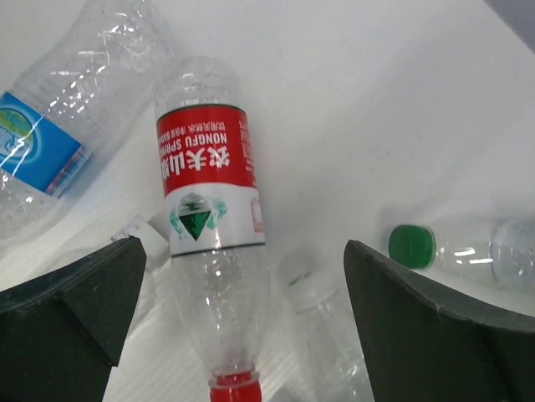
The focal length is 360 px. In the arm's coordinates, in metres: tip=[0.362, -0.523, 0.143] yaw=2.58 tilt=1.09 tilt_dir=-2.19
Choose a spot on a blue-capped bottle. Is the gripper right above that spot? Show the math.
Blue-capped bottle: pixel (70, 105)
Spot straight below the gripper: (233, 254)
Offset right in the picture ≈ -0.105 m
Offset up in the picture ≈ 0.094 m
Picture right, in the arm's axes = (cos(yaw), sin(yaw)) = (cos(2.58), sin(2.58)) = (-0.846, 0.533)
Picture up, in the arm's axes = (-sin(yaw), cos(yaw)) = (-0.533, -0.846)
Move = offset right × picture right + offset up × picture up = -0.105 × (-0.846, 0.533) + 0.094 × (-0.533, -0.846) = (0.039, -0.135) m
Goal = tip + move = (0.362, -0.523) + (0.039, -0.135) = (0.401, -0.658) m
Length of the move = √(0.039² + (-0.135)²) = 0.141 m
Lined up (within 0.02 m)? 0.141 ≥ 0.02, so no
